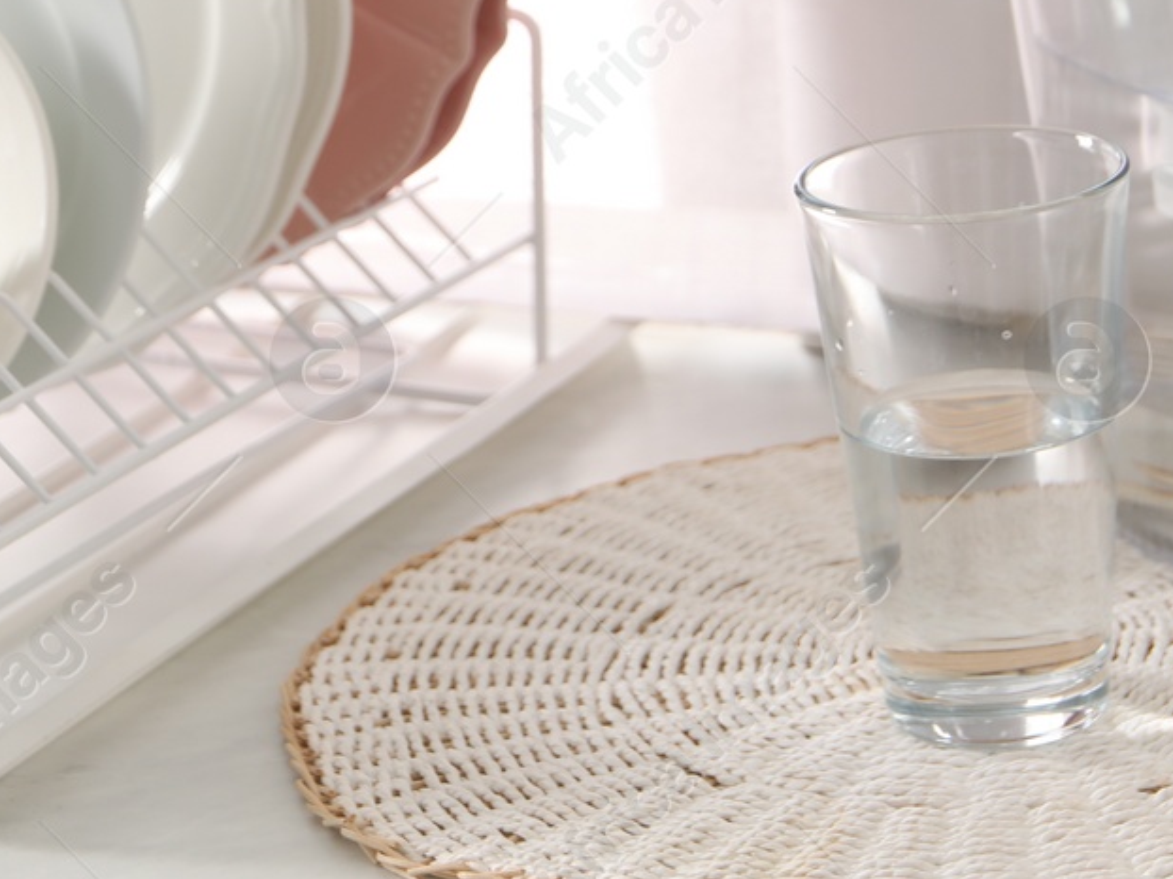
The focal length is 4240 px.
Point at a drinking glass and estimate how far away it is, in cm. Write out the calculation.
Pixel: (977, 412)
Opposite edges: (960, 134), (1002, 744)
Span in the image = sqrt((1002 - 960)^2 + (744 - 134)^2) = 611 px
True span: about 14.5 cm
Distance = focal length * true span / span in the image = 4240 * 14.5 / 611 = 100.6 cm
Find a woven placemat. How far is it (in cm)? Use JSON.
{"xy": [875, 840], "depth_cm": 97.6}
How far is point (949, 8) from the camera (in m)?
1.297
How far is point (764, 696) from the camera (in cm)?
105.5
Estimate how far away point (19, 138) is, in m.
1.116
